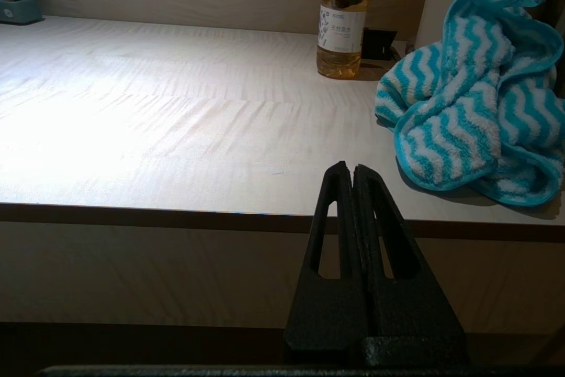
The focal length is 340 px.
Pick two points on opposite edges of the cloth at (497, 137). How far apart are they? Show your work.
Actual span ≈ 19.1 cm
Edge pixels: (443, 23), (530, 206)
Span in pixels = √((530 − 443)² + (206 − 23)²) = 203 px
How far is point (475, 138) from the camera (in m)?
0.281
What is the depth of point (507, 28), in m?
0.332
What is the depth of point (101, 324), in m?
0.348
